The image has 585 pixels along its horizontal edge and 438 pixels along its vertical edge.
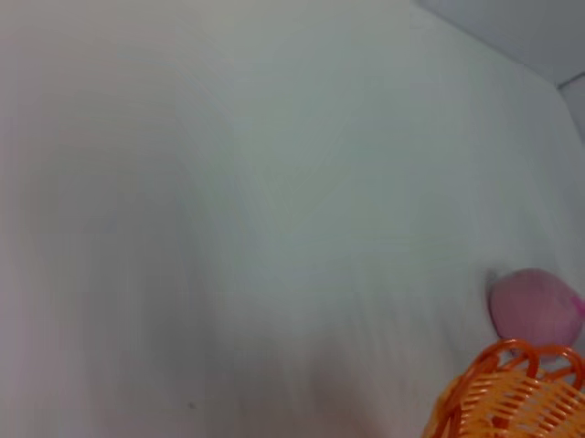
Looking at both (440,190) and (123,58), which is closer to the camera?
(123,58)

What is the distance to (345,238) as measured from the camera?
297mm

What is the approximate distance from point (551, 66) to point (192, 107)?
0.55 metres

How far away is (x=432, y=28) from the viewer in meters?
0.50

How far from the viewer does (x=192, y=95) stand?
257mm

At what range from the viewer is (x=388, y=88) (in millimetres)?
397

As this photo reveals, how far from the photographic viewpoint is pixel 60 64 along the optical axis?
0.21 meters

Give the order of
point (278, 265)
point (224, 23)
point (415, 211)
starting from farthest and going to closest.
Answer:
point (415, 211) > point (224, 23) > point (278, 265)

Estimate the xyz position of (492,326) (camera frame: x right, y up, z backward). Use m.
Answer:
(0.137, -0.070, -0.374)

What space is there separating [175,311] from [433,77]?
337 millimetres

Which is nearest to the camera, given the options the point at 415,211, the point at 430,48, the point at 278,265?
the point at 278,265

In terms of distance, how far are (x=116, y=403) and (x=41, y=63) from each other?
0.414 feet

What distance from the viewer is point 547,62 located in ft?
2.10

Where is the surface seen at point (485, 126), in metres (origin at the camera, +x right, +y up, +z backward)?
(0.179, 0.086, -0.502)

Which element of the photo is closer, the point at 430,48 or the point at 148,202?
the point at 148,202

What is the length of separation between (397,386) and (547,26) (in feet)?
1.47

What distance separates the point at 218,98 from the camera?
0.27m

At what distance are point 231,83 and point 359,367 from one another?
153 millimetres

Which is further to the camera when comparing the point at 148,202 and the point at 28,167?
the point at 148,202

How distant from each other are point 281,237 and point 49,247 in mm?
109

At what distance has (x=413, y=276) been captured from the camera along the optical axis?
330 mm

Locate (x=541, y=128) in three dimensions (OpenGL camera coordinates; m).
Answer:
(0.280, 0.103, -0.618)

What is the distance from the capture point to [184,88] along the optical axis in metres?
0.26
